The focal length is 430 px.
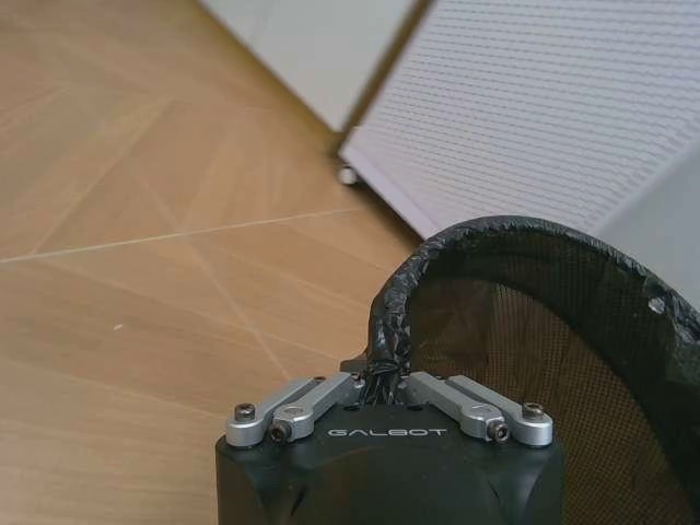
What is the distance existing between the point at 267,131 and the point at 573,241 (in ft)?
3.176

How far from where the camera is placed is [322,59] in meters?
1.086

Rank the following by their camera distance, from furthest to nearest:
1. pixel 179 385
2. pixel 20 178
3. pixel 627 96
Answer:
pixel 627 96, pixel 20 178, pixel 179 385

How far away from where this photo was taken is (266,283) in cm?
69.6

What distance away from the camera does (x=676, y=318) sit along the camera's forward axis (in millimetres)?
238

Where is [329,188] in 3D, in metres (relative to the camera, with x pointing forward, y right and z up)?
(1.038, -0.056, 0.194)

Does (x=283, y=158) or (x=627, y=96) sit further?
(x=283, y=158)

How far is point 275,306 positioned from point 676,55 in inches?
29.06

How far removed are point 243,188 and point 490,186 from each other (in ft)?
1.638

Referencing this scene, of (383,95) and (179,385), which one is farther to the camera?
(383,95)

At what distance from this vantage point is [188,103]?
978 millimetres

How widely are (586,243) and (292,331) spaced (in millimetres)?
479

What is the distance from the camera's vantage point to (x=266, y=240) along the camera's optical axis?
0.774 metres

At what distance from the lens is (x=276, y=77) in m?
1.230

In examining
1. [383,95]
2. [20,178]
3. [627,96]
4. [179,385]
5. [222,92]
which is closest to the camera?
[179,385]

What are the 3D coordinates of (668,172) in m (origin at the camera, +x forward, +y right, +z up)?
(0.707, 0.524, 0.161)

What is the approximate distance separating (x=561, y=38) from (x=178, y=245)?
0.740 m

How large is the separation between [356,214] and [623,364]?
0.793m

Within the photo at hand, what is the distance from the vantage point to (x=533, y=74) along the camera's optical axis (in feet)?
2.583

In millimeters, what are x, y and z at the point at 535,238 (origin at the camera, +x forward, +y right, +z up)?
(248, 106, 17)

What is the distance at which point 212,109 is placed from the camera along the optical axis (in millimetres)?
1015

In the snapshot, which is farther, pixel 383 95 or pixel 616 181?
pixel 383 95

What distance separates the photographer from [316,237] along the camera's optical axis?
0.864m
